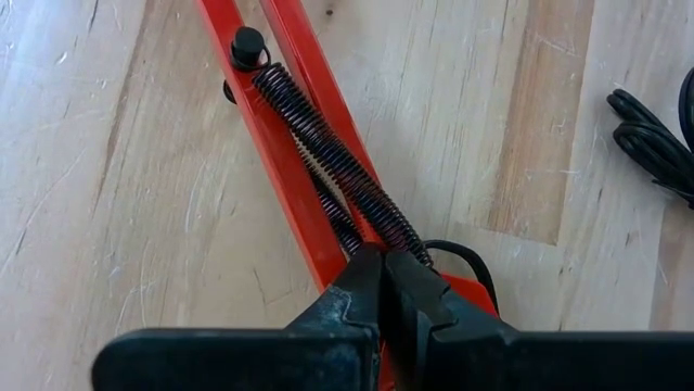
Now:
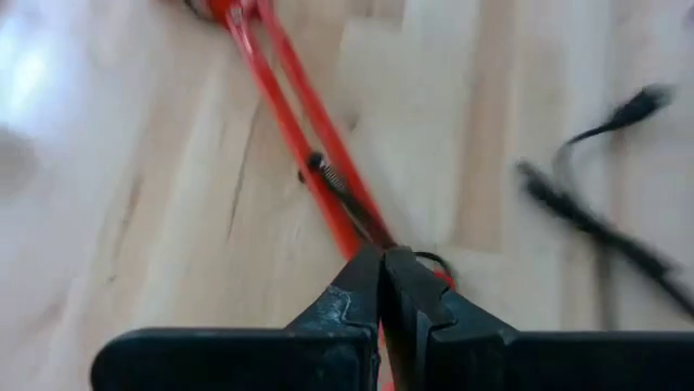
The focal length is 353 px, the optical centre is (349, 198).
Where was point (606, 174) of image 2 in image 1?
out of view
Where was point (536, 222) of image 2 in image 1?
[623, 191]
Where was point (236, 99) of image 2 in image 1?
out of view
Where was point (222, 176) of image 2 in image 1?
[93, 85]
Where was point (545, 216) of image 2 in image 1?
[639, 183]
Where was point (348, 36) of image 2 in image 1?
out of view
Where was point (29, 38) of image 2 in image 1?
out of view
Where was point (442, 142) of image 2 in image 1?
[483, 48]
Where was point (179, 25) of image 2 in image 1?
out of view
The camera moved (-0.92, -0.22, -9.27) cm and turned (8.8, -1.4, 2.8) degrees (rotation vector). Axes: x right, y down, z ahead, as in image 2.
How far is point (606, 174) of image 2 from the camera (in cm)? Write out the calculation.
Match in image 1: out of view, so can't triangulate
Depth by eye ≈ 23.8 cm
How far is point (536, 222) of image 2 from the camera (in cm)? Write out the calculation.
Match in image 1: (623, 191)
Lens distortion: small
Without the rotation = (623, 191) rotated by (-8.8, 1.4, -2.8) degrees = (639, 232)
Shift in x = 639 - 536 = 103 px
Pixels from centre = 639 - 349 = 290 px
Depth = (focal length * move right - pixels from centre * move ahead) / shift = (353 * (-0.92) - 290 * (-9.27)) / 103 = (-324.76 - (-2688.3)) / 103 = 2363.54 / 103 = 22.9 cm
